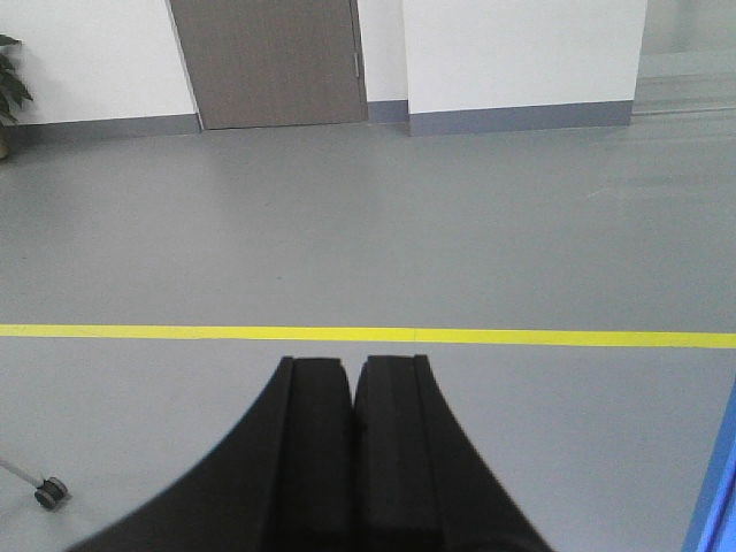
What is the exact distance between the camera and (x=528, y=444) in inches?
45.58

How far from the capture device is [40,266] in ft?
6.721

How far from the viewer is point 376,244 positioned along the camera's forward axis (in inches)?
74.87

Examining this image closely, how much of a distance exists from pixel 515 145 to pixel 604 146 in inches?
13.65

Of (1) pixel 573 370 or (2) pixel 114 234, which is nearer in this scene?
(1) pixel 573 370

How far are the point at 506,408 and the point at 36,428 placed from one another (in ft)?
3.588

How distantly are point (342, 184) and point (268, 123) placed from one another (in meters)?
0.940

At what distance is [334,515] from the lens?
87 millimetres

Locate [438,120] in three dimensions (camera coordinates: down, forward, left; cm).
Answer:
(-60.4, 264.1, -39.2)

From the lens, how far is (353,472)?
9.6 centimetres

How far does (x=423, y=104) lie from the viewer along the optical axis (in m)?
2.615

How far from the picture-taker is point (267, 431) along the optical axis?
99mm

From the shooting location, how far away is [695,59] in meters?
2.435

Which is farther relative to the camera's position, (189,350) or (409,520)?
(189,350)

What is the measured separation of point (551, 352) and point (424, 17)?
1638mm

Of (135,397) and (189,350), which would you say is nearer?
(135,397)

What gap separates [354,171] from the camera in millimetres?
2437

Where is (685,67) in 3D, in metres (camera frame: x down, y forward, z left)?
(-0.783, 2.453, -1.417)

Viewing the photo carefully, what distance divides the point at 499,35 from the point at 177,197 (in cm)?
152.3

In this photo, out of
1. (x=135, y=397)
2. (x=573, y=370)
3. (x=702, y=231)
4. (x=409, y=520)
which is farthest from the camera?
(x=702, y=231)

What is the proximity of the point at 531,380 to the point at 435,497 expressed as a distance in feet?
4.276

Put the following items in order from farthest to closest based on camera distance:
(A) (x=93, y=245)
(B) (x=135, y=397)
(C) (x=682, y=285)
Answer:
1. (A) (x=93, y=245)
2. (C) (x=682, y=285)
3. (B) (x=135, y=397)

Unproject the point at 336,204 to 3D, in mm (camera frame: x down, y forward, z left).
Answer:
(-179, 2196, 68)
